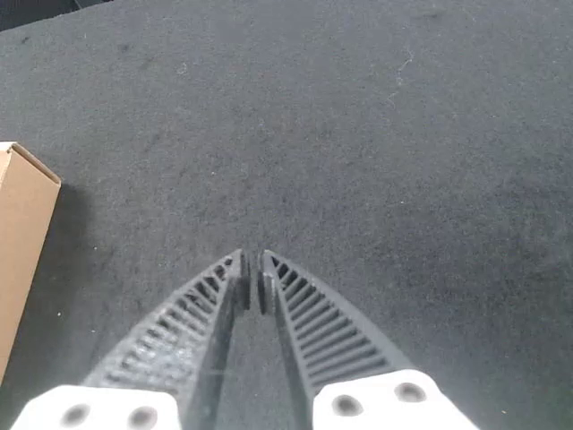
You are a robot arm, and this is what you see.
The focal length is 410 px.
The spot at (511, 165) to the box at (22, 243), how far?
12.1 inches
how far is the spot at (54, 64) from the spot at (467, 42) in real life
The distance is about 13.4 inches.
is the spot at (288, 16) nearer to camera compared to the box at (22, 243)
No
